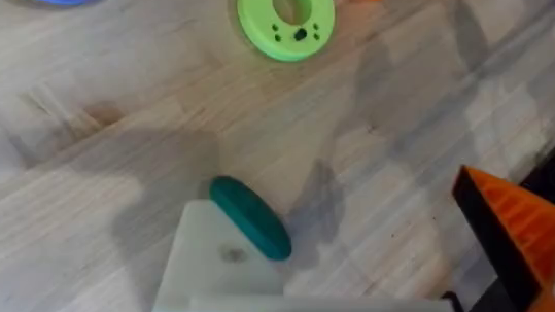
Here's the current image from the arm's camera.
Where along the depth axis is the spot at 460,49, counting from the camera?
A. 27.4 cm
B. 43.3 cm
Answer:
B
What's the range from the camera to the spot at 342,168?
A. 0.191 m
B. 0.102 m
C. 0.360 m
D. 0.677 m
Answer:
C
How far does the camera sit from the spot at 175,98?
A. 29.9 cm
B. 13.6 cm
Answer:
A
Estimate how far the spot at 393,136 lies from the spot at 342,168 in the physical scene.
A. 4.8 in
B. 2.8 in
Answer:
B
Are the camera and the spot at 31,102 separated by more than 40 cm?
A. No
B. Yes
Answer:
A
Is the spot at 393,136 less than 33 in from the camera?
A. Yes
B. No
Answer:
A
